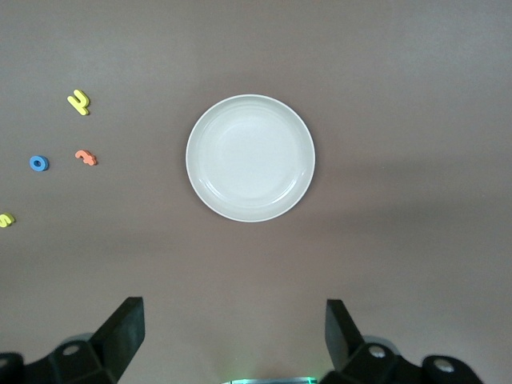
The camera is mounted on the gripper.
<question>50 cm of clearance, enough for the beige plate? Reply YES or NO.</question>
<answer>YES</answer>
<question>what depth is the beige plate at
Answer in cm.</question>
<answer>Around 49.5 cm.</answer>
